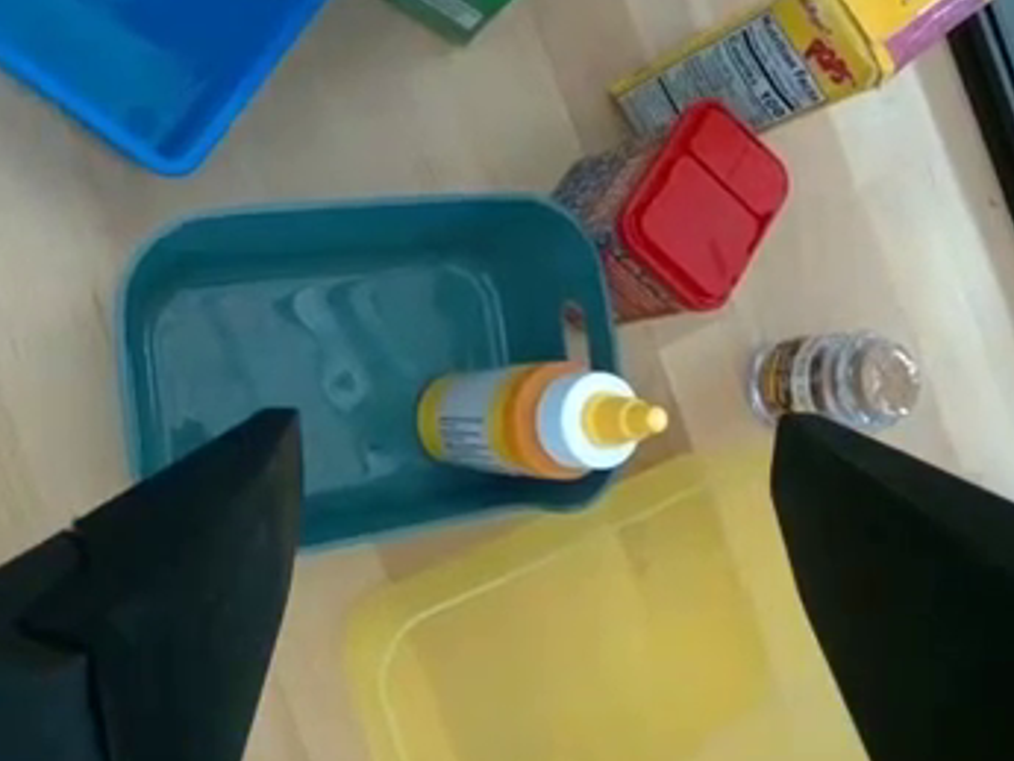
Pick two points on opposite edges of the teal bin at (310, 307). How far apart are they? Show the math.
Actual size ~ 15.8 cm
Edges: (126, 390), (615, 352)
Size in pixels = sqrt((615 - 126)**2 + (390 - 352)**2) = 490 px
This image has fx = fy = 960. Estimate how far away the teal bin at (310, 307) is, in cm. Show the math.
Distance = focal length * actual size / size in pixels = 960 * 15.8 / 490 = 31.0 cm
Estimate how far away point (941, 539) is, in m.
0.076
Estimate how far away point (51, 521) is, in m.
0.296
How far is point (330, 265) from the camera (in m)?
0.338
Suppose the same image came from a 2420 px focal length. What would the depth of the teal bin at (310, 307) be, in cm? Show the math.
Distance = focal length * actual size / size in pixels = 2420 * 15.8 / 490 = 78.0 cm
